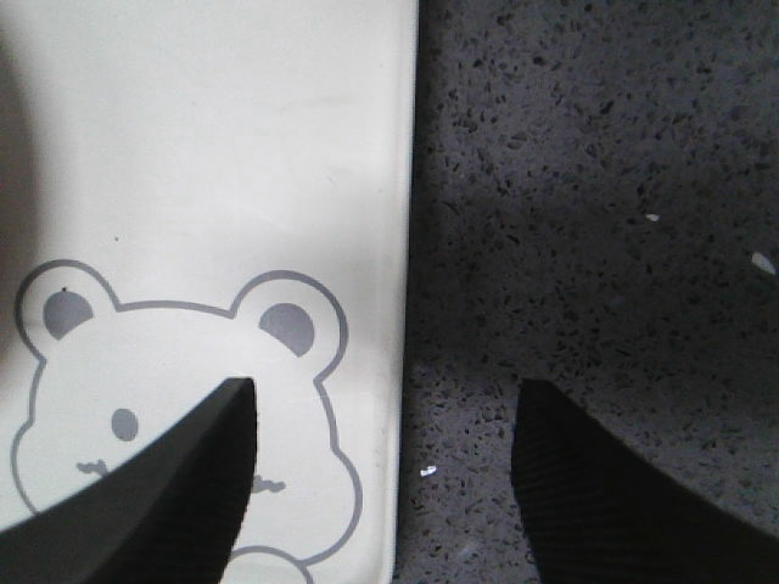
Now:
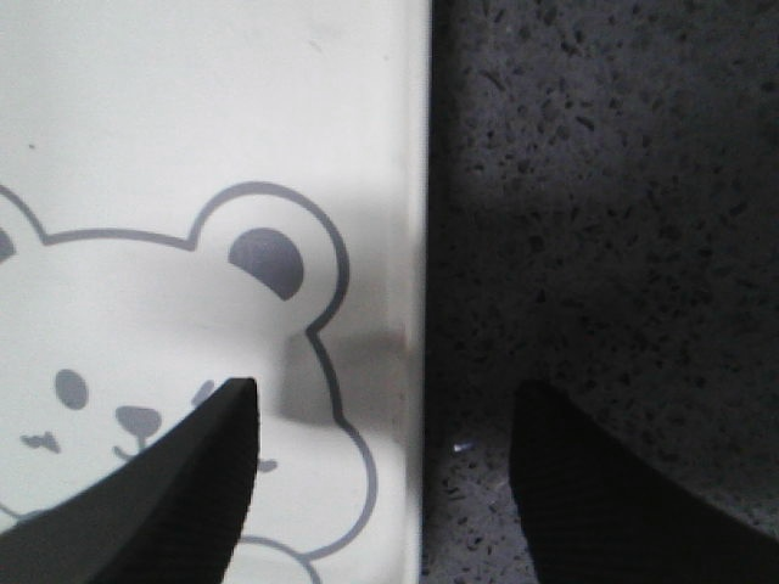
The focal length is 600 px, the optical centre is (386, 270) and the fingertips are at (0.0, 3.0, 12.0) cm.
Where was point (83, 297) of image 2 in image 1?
[142, 352]
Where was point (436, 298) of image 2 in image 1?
[410, 358]
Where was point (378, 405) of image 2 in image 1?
[365, 438]
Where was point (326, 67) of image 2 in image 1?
[338, 195]
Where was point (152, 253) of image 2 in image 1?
[200, 320]
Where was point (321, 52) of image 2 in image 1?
[336, 185]
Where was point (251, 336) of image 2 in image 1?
[270, 384]
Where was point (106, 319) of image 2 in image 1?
[159, 369]
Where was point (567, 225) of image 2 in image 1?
[502, 308]
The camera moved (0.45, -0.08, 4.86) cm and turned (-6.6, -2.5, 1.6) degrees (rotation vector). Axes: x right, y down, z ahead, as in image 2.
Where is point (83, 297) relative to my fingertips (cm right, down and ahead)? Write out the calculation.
Match in image 1: (142, 352)
Lens distortion: small
With the camera's turn undone = (142, 352) rotated by (6.6, 2.5, -1.6) degrees = (176, 288)
Disparity in x = 176 - 83 = 93 px
Pixels from centre = 176 - 386 = -210 px
Depth = (focal length × move right - pixels from centre × move ahead) / disparity = (600 × 0.45 - (-210) × 4.86) / 93 = (270 - (-1020.6)) / 93 = 1290.6 / 93 = 13.9 cm
Right of the camera = (x - centre x) × depth / focal length = (83 - 386) × 13.9 / 600 = -7.0 cm
Down from the camera = (y - centre y) × depth / focal length = (297 - 270) × 13.9 / 600 = 0.6 cm
Offset = (right, down, depth) - fingertips = (-7.0, 0.6, 13.9) - (0.0, 3.0, 12.0) = (-7.0, -2.4, 1.9) cm
Between the fingers? no
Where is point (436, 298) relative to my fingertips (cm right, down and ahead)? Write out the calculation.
Match in image 1: (410, 358)
Lens distortion: small
With the camera's turn undone = (410, 358) rotated by (6.6, 2.5, -1.6) degrees = (437, 287)
Disparity in y = 287 - 298 = -11 px
Pixels from centre = 287 - 270 = 17 px
Depth = (focal length × move down - pixels from centre × move ahead) / disparity = (600 × (-0.08) - 17 × 4.86) / (-11) = (-48 - 82.62) / (-11) = -130.62 / (-11) = 11.9 cm
Right of the camera = (x - centre x) × depth / focal length = (436 - 386) × 11.9 / 600 = 1.0 cm
Down from the camera = (y - centre y) × depth / focal length = (298 - 270) × 11.9 / 600 = 0.6 cm
Offset = (right, down, depth) - fingertips = (1.0, 0.6, 11.9) - (0.0, 3.0, 12.0) = (1.0, -2.4, -0.1) cm
Between the fingers? no
